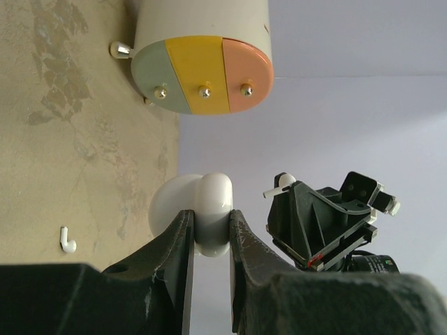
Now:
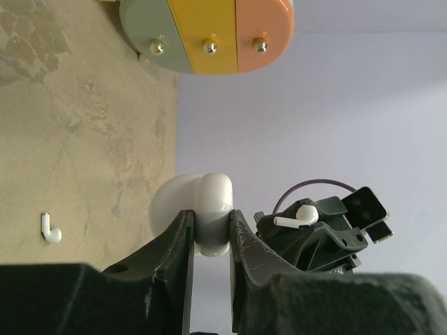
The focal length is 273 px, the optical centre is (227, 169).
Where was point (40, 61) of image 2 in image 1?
[69, 105]
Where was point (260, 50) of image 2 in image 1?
[247, 94]
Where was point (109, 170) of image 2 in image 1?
[116, 196]
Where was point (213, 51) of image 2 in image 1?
[207, 95]
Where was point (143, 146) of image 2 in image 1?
[147, 178]
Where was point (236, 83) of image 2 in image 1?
[232, 122]
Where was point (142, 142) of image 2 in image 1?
[146, 174]
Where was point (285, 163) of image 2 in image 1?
hidden
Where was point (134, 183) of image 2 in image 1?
[138, 210]
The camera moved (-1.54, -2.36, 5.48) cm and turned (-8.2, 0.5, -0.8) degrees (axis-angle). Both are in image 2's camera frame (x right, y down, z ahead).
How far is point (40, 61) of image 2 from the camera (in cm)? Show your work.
In image 1: (69, 105)
Lens distortion: small
With the camera's turn undone = (69, 105) rotated by (8.2, -0.5, 0.8) degrees = (60, 59)
Shift in x = 60 - 40 = 20 px
Pixels from centre = 60 - 227 = -167 px
Depth = (focal length * move right - pixels from centre * move ahead) / shift = (273 * (-1.54) - (-167) * 5.48) / 20 = (-420.42 - (-915.16)) / 20 = 494.74 / 20 = 24.7 cm
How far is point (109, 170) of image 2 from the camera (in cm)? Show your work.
In image 1: (116, 196)
Lens distortion: small
With the camera's turn undone = (116, 196) rotated by (8.2, -0.5, 0.8) degrees = (114, 155)
Shift in y = 155 - 170 = -15 px
Pixels from centre = 155 - 169 = -14 px
Depth = (focal length * move down - pixels from centre * move ahead) / shift = (273 * (-2.36) - (-14) * 5.48) / (-15) = (-644.28 - (-76.72)) / (-15) = -567.56 / (-15) = 37.8 cm
